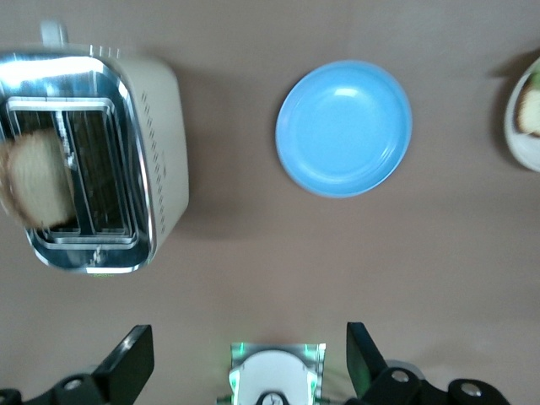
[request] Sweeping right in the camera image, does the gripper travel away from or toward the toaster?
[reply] Away from.
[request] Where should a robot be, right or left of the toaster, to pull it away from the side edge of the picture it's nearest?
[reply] Right.
